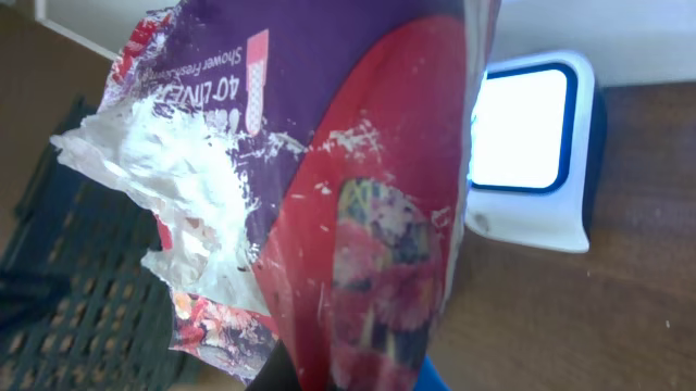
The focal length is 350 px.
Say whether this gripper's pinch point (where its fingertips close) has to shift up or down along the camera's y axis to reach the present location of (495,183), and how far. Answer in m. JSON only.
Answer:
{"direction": "up", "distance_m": 0.043}

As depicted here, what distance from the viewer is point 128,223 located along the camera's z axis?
0.466m

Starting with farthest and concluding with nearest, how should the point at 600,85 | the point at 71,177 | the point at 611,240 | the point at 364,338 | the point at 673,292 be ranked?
the point at 71,177
the point at 600,85
the point at 611,240
the point at 673,292
the point at 364,338

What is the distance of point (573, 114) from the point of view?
214 millimetres

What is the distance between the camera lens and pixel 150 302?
0.492 meters

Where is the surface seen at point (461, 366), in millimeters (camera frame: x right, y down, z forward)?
(94, 140, 284)

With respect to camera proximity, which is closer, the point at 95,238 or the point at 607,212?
the point at 607,212

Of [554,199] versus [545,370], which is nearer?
[554,199]

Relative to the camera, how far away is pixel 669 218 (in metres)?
0.228

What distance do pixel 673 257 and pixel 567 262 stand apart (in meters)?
0.058

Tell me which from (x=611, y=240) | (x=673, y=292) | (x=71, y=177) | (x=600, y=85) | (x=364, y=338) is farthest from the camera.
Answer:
(x=71, y=177)

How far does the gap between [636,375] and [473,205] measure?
0.459 feet

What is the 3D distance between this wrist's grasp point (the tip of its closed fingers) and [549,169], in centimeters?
18.9

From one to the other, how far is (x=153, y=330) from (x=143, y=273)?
86 mm

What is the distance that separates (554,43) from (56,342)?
0.588 metres

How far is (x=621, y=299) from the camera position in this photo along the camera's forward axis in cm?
23.0

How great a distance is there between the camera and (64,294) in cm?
41.4

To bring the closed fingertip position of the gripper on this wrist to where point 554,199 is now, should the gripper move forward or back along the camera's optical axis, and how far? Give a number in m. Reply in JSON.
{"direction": "forward", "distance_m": 0.124}

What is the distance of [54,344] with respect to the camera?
41.3 cm

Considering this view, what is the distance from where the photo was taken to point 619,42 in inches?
8.94

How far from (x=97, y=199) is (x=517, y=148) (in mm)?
472

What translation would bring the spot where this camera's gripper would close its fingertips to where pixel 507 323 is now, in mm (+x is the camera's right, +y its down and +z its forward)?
(126, 65, 177)

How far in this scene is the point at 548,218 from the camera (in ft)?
0.735

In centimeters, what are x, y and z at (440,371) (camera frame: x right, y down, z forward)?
(8.1, 15.0, 29.5)

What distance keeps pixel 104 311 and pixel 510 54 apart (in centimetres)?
53.9

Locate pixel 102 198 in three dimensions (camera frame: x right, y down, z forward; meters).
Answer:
(-0.306, 0.005, 0.442)

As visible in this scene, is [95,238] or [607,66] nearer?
[607,66]
